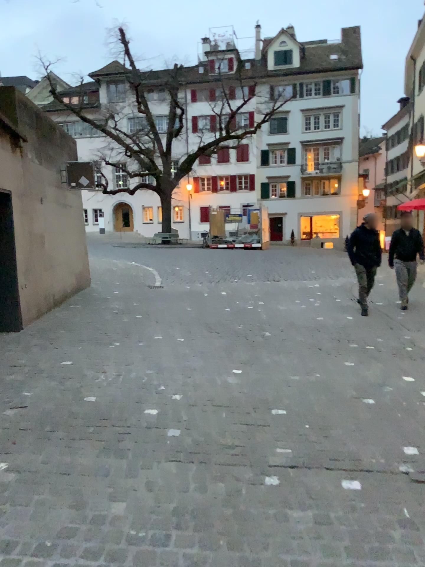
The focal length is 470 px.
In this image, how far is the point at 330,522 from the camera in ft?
7.13

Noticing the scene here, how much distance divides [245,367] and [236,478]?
6.76ft

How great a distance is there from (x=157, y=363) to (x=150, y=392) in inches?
32.2

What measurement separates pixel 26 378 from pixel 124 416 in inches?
52.6

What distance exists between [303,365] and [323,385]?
1.87ft

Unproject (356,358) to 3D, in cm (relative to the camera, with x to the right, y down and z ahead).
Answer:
(152, 85, 489)

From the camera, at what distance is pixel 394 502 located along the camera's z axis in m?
2.34

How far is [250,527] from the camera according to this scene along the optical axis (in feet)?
7.02

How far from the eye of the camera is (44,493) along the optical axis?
2.37 m

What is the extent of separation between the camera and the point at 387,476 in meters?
2.60

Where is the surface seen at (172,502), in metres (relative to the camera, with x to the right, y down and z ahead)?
(-0.19, 1.12, 2.32)

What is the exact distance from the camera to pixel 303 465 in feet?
8.89

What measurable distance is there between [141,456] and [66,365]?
208 cm

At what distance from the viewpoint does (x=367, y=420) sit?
3.37 m

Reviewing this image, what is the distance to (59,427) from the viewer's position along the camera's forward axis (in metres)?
3.17

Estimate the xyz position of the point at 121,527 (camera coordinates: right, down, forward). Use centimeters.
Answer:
(-41, 113, 212)

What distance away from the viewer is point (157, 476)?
101 inches
